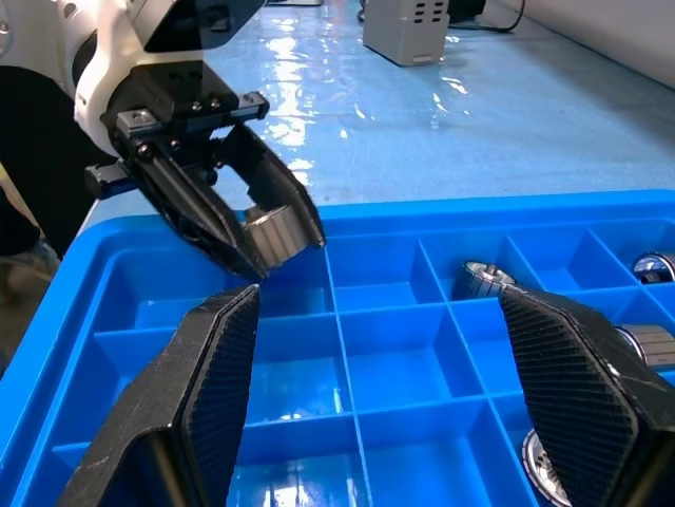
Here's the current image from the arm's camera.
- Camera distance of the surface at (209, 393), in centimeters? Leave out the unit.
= 6.8
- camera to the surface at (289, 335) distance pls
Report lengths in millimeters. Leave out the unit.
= 189
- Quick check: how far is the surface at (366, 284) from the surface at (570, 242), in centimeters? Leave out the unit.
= 11.6
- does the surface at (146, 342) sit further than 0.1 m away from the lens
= yes
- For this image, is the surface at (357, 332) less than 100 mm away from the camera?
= no
